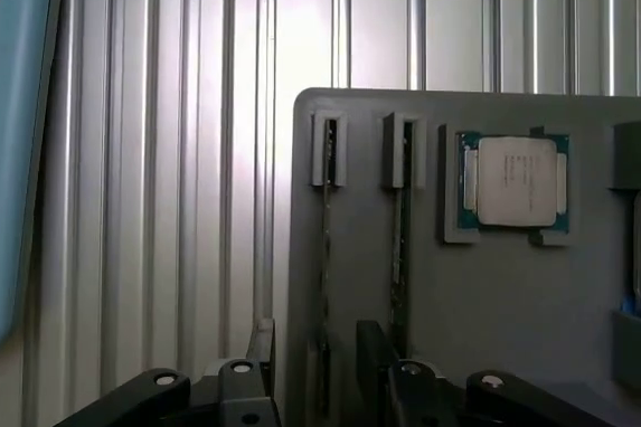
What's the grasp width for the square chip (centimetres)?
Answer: about 5.1 cm
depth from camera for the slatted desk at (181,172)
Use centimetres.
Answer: about 23.0 cm
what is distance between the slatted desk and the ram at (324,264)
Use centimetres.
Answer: about 8.7 cm
